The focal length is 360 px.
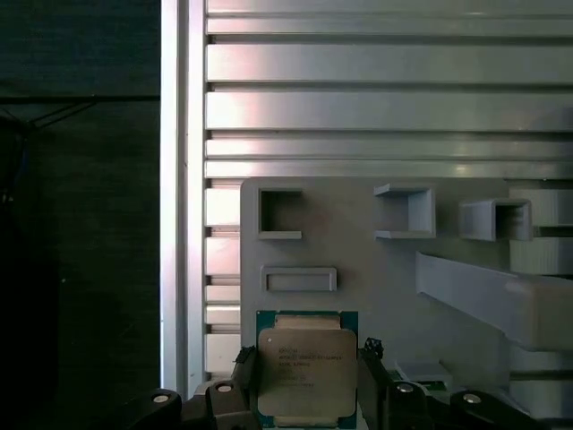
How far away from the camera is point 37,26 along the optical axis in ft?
3.74

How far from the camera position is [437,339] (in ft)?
0.93

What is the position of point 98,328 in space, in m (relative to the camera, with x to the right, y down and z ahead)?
(-0.595, 0.346, 1.122)

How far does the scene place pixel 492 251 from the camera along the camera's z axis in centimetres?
28.5

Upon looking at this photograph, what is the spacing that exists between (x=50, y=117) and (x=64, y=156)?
5.48 inches

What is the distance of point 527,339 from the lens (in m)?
0.15

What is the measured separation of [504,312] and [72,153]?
4.182 ft

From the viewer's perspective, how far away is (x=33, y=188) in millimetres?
1131

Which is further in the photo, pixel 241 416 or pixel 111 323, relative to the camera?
pixel 111 323

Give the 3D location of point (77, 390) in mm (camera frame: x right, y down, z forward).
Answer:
(-667, 546, 1125)

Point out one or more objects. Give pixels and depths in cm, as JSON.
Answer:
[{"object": "cpu", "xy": [306, 359], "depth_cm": 15.4}, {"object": "grey plastic tray", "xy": [357, 242], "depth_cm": 28.4}]

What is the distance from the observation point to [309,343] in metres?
0.15

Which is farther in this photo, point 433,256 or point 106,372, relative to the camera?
point 106,372

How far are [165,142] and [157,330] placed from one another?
0.98 meters

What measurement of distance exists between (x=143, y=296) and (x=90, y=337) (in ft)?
0.71

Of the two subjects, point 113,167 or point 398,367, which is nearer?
point 398,367

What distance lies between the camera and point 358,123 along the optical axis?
0.954 ft

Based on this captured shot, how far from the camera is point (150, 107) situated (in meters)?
1.13
